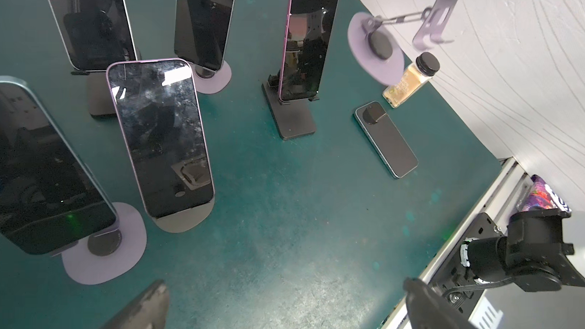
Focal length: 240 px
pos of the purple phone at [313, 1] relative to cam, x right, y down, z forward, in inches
(1.4, -7.2, 12.0)
